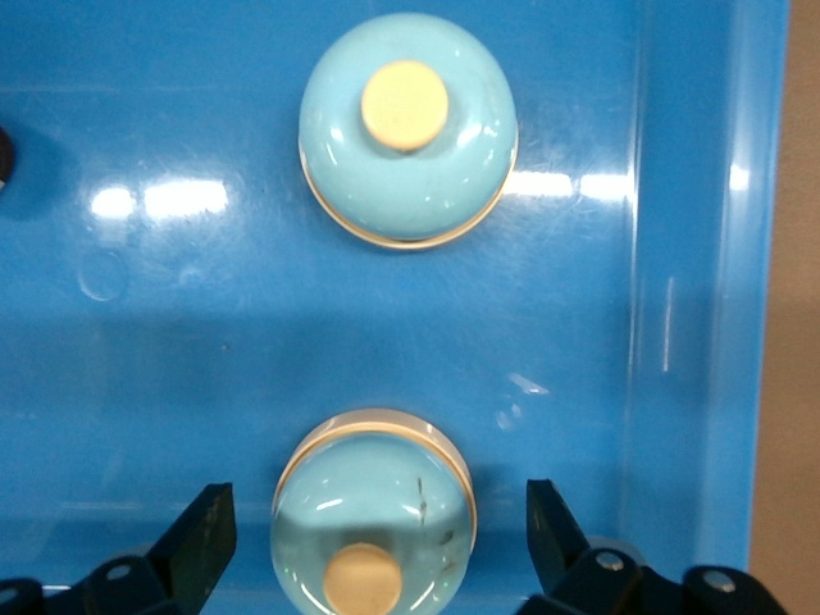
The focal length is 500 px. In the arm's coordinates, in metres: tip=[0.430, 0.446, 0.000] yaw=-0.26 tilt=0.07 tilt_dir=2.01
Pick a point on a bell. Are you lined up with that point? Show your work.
Bell: pixel (372, 493)
Spot straight below the gripper: (380, 490)
Gap right in the image ≈ 0.001 m
Gap up in the image ≈ 0.014 m
Image right, in the arm's axes = (cos(yaw), sin(yaw)) = (cos(-0.26), sin(-0.26)) = (0.966, -0.257)
Image up, in the arm's axes = (-sin(yaw), cos(yaw)) = (0.257, 0.966)
Move = gap right × image right + gap up × image up = 0.001 × (0.966, -0.257) + 0.014 × (0.257, 0.966) = (0.005, 0.013) m
New position = tip + move = (0.430, 0.446) + (0.005, 0.013) = (0.435, 0.459) m
Distance to move = √(0.005² + 0.013²) = 0.014 m
Lined up (within 0.02 m)? 0.014 < 0.02, so yes
